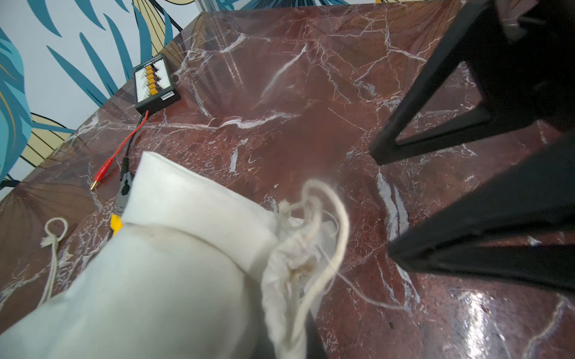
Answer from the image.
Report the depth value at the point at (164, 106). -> 33.7 cm
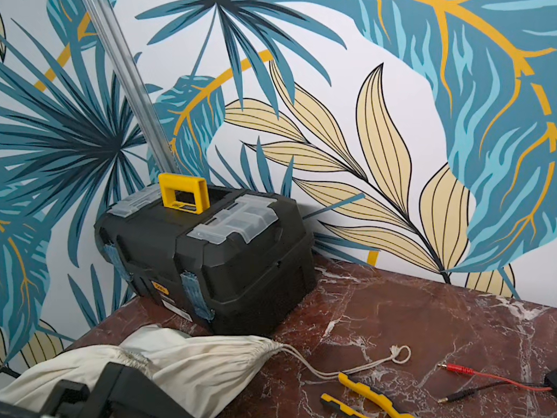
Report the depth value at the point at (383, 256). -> 66.4 cm
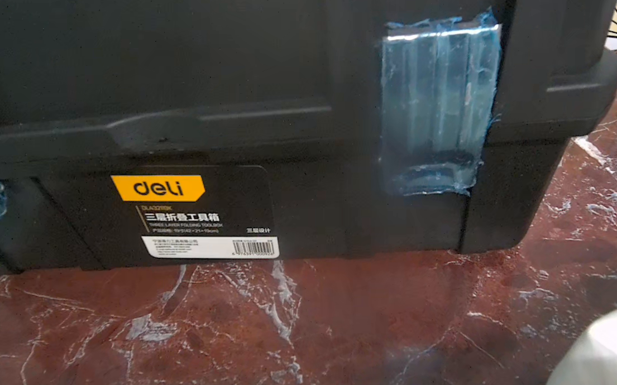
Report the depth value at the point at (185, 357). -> 21.2 cm
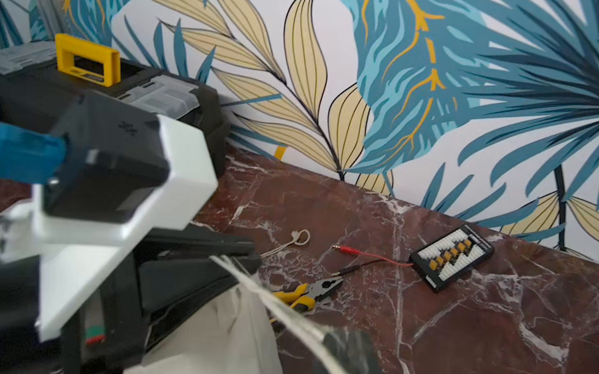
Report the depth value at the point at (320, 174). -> 73.5 cm
